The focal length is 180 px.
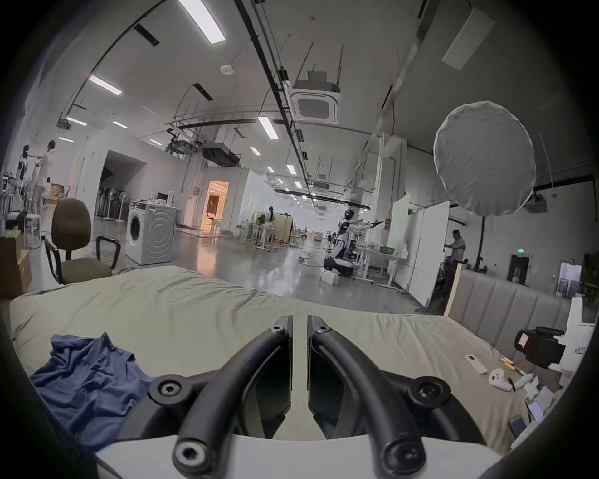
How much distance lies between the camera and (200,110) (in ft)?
16.566

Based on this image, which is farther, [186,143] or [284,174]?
[284,174]

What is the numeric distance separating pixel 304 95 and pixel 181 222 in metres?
6.541

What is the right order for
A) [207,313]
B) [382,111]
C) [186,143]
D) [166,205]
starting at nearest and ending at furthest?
[207,313] < [166,205] < [382,111] < [186,143]

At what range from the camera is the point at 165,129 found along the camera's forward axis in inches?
188.73

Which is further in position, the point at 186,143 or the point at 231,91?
the point at 186,143

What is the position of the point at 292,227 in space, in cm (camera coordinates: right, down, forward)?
(-31.7, -52.7, 731.4)

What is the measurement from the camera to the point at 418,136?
4.643 meters

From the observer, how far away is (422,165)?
559.6 cm

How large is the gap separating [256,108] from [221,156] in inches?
92.94

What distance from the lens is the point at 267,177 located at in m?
8.019

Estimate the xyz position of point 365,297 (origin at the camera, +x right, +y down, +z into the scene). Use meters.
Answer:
(1.076, 0.943, 2.697)

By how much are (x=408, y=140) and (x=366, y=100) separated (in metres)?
2.408

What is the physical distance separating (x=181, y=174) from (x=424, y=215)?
342.74 inches

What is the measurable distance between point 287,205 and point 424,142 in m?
6.234

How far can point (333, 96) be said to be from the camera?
2.400 meters

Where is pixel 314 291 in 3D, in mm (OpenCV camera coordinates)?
(236, 796, 2702)

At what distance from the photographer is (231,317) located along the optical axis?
2.063ft

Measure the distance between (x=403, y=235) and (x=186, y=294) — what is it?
402.5 centimetres

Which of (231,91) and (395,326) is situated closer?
(395,326)

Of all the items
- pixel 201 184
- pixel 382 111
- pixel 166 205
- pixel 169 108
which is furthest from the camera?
pixel 201 184

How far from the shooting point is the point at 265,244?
6274mm

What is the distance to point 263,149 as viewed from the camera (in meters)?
7.247
